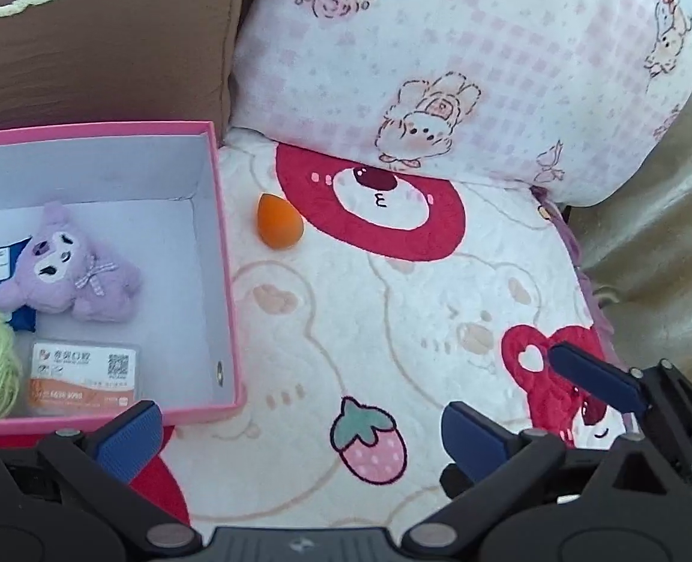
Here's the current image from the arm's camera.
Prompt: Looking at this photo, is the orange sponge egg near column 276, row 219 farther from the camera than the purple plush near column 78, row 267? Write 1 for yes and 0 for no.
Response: 1

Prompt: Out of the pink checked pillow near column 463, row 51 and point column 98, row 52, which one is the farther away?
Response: The pink checked pillow near column 463, row 51

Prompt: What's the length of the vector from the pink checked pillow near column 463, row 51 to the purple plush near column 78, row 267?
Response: 15.5 in

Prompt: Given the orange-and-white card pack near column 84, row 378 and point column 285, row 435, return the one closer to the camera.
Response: The orange-and-white card pack near column 84, row 378

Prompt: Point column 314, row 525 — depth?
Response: 12.4 in

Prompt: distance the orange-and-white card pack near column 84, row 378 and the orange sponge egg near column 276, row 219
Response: 8.3 in

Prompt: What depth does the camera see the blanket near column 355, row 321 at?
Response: 16.1 in

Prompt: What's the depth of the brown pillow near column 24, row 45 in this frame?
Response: 9.0 in

